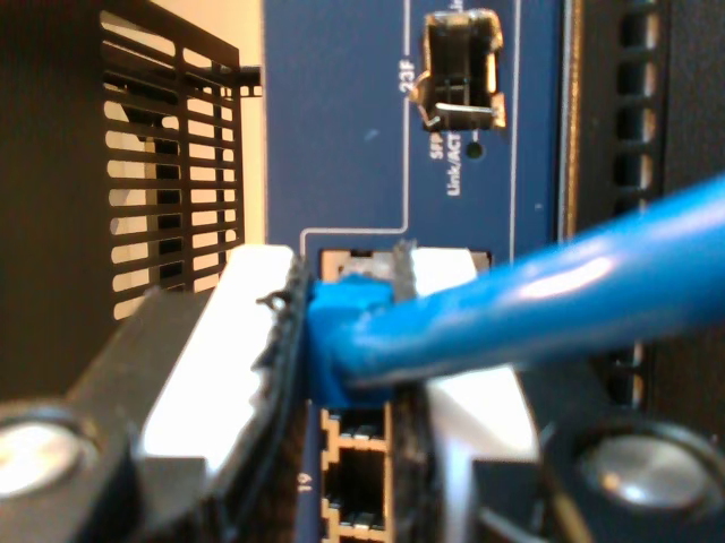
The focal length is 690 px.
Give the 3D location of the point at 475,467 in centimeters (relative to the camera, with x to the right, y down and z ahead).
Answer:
(0.9, 1.8, 6.3)

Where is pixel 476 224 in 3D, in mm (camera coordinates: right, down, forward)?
(15, -6, 99)

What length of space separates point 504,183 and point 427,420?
1.65 inches

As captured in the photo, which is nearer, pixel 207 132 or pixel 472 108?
pixel 472 108

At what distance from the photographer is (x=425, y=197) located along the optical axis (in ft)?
0.329

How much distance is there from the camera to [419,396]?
2.87 inches

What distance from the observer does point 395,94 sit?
99 mm

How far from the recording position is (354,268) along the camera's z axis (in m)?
0.103

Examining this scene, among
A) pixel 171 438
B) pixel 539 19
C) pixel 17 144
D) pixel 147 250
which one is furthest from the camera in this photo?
pixel 147 250

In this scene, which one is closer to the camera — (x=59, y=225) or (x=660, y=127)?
(x=660, y=127)

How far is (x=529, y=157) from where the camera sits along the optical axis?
0.318ft

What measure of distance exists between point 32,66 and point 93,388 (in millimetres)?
249

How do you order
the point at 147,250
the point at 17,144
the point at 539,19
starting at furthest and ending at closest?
the point at 147,250 > the point at 17,144 > the point at 539,19

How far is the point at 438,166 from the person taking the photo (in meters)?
0.099

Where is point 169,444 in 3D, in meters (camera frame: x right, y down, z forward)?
(-0.019, 0.016, 0.065)

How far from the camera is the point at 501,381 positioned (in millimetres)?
75

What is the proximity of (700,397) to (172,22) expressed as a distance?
384 millimetres

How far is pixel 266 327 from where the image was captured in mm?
83

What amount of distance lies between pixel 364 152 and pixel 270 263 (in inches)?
0.84

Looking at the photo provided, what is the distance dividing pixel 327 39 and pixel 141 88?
0.978 ft

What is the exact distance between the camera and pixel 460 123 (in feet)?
0.321

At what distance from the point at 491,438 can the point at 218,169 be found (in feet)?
1.426
